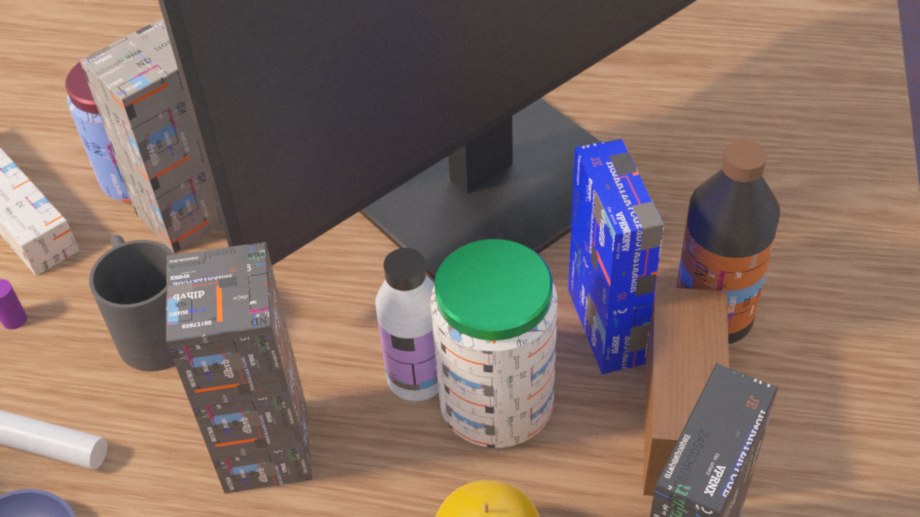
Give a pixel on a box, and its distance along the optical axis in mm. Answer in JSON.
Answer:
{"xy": [238, 365], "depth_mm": 775}

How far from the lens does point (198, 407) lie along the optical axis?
803 millimetres

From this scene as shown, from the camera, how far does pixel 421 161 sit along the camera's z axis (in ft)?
3.21

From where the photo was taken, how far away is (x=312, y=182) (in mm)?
901

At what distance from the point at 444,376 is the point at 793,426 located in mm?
275

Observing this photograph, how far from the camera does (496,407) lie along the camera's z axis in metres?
0.86

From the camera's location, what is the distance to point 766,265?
0.91 metres

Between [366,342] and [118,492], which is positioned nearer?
[118,492]

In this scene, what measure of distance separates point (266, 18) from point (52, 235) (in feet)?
1.20

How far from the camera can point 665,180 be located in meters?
1.09

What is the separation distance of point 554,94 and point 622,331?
33.8 cm

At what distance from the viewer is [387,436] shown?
3.017ft

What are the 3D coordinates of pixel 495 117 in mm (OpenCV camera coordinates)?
(30, -121, 1013)

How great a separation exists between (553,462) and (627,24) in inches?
16.14

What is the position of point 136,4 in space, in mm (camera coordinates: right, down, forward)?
(-352, -276, 1287)

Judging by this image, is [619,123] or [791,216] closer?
[791,216]

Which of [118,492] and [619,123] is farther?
[619,123]

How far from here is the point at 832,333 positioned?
0.97 meters
